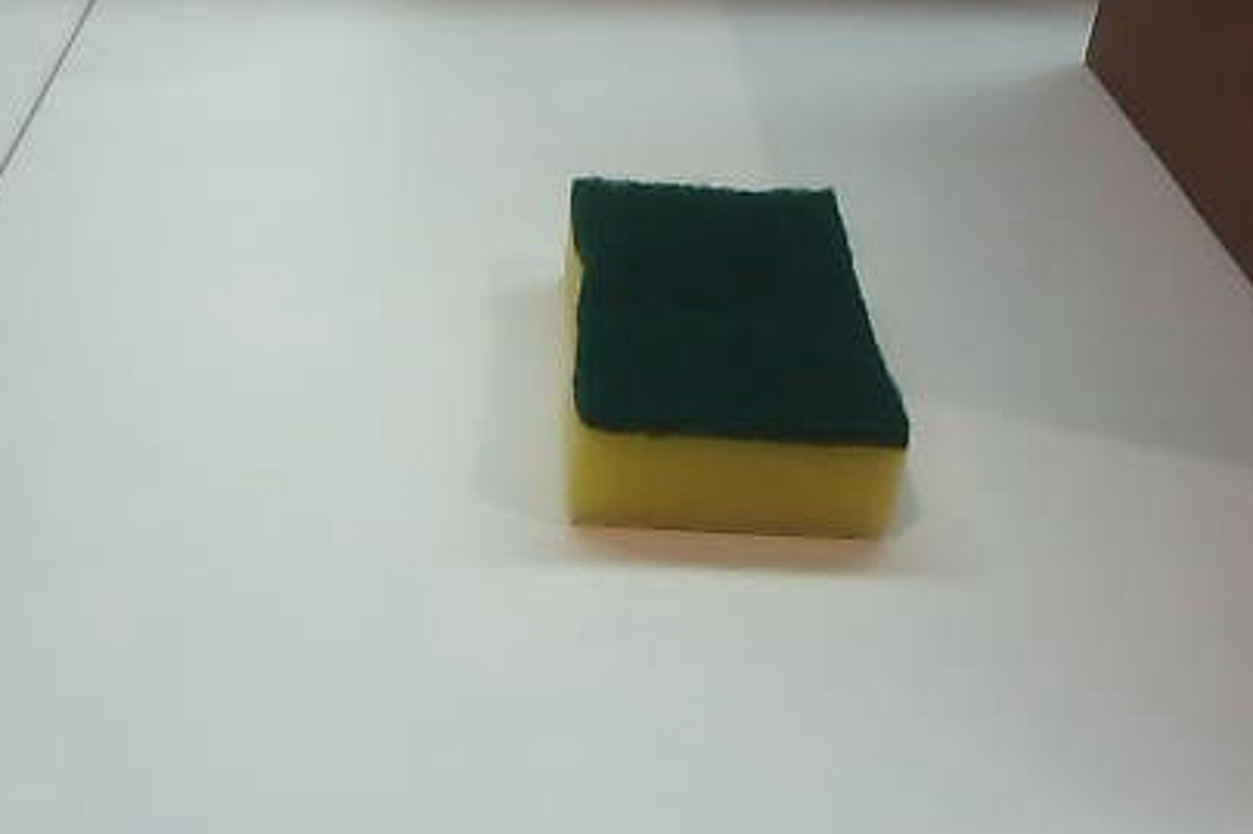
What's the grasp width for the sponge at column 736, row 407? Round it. Around 3 in across.
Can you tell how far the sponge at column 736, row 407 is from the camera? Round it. I'd estimate 12 in.
